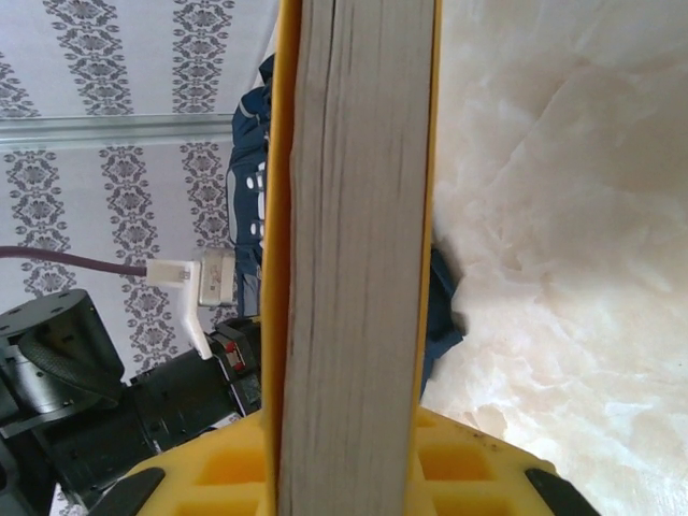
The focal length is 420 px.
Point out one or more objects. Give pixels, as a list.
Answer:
- bag (249, 194)

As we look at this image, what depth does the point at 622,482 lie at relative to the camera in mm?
185

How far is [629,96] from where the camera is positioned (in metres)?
0.16

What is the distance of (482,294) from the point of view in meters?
0.25

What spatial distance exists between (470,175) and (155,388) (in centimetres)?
24.1

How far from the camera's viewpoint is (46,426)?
24.5 cm

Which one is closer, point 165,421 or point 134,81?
point 165,421

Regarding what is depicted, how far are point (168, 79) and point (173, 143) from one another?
0.15 metres

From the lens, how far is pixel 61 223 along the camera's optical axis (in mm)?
691

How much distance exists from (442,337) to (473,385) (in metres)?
0.04

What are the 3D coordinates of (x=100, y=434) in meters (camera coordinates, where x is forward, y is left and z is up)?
(0.257, 0.150, -0.106)

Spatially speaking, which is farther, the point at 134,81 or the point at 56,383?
the point at 134,81

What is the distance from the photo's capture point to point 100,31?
51.3 centimetres

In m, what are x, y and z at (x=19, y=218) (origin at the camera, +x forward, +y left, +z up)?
(0.669, 0.519, 0.070)

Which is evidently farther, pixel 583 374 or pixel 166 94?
pixel 166 94

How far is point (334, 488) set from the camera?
0.06 metres

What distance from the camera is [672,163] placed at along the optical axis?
0.15 metres

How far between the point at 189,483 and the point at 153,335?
0.73 meters
